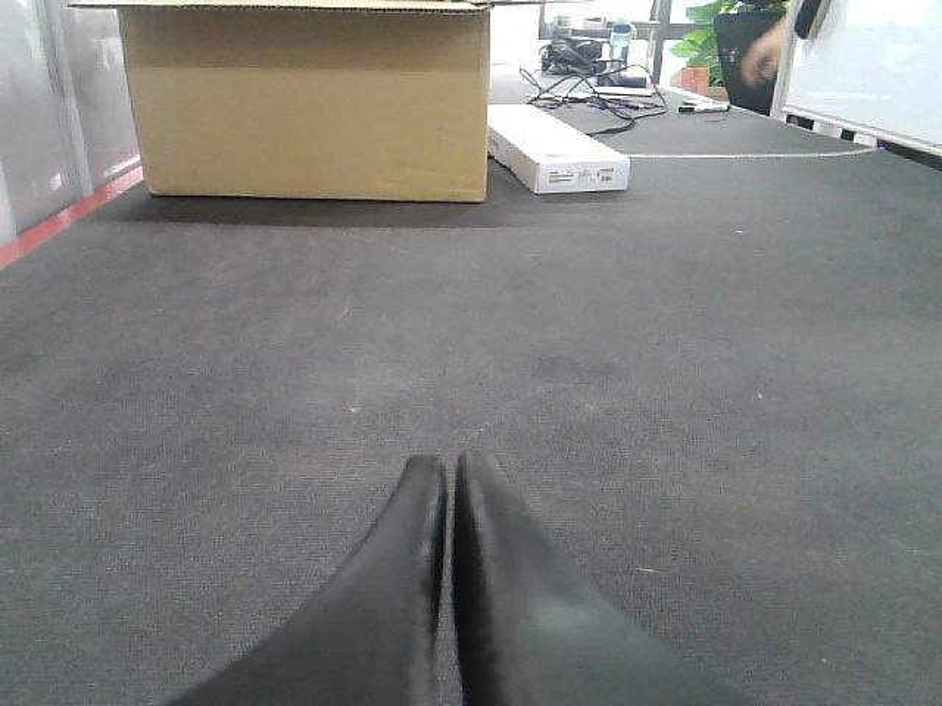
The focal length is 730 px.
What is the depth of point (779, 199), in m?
1.011
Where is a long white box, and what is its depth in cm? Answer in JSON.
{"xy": [554, 158], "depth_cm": 104.2}
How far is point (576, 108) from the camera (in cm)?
184.8
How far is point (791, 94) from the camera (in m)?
1.707
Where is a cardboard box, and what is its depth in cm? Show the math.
Position in the image: (305, 99)
Edges: (133, 100), (486, 100)
Size in the image = 486 - 133 = 353 px
Actual size ≈ 44.4 cm
Distance from the camera = focal length × actual size / size in the image = 730 × 44.4 / 353 = 91.8 cm
